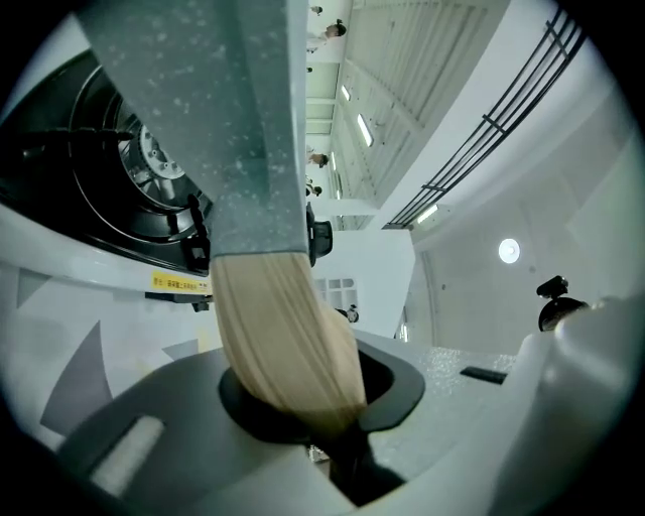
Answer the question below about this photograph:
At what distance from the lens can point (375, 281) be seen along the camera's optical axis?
3.380 m

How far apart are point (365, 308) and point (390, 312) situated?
694mm

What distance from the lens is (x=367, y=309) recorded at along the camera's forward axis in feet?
10.485

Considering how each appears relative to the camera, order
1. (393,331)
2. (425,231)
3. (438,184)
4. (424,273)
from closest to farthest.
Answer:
(438,184), (393,331), (425,231), (424,273)

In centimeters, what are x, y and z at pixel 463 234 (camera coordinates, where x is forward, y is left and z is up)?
(366.8, -435.8, 64.5)

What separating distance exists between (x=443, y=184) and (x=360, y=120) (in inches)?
92.05

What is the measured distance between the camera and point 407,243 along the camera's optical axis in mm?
3769

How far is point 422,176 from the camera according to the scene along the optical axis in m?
1.865

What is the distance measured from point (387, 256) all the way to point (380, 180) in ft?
5.890

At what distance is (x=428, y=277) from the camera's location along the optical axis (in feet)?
17.380

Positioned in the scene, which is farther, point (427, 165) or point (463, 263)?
point (463, 263)

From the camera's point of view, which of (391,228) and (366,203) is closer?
(366,203)

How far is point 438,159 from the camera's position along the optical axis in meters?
1.514

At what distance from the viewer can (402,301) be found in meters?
3.407

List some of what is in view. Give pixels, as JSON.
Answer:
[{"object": "handle", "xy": [282, 334]}]

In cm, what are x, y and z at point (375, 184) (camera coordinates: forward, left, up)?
(334.1, -129.2, 168.4)

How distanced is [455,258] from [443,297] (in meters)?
1.509

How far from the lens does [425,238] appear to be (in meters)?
4.659
